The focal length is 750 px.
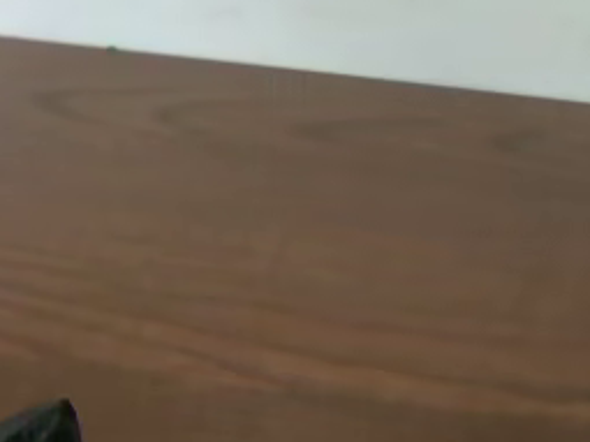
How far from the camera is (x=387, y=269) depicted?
0.40 metres

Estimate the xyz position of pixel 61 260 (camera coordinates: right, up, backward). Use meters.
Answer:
(-0.116, -0.020, -0.419)

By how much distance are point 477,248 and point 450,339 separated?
3.08 inches

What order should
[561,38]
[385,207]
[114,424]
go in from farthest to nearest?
[561,38], [385,207], [114,424]

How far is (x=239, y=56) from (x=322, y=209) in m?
0.23

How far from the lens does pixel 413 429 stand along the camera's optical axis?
0.31 m

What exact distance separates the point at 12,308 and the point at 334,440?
17.2 centimetres

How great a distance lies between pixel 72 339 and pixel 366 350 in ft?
0.44

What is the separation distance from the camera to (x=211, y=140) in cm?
52.8

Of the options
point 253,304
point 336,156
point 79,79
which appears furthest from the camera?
point 79,79

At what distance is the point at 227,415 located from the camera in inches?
12.84

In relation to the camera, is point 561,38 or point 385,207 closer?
point 385,207

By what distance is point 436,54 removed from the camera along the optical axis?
1.929 ft

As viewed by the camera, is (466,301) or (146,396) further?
(466,301)

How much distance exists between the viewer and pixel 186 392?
338 mm

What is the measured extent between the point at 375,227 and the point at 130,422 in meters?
0.17

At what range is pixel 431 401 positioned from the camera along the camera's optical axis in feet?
1.06

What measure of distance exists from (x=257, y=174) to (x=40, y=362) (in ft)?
0.59

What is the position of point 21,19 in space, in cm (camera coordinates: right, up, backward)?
(-22.1, 16.9, -67.6)

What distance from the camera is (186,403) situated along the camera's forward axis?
1.091 ft

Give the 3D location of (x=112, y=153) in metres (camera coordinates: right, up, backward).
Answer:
(-0.113, 0.044, -0.514)

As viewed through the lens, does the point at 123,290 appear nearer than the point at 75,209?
Yes

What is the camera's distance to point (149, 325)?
14.74 inches
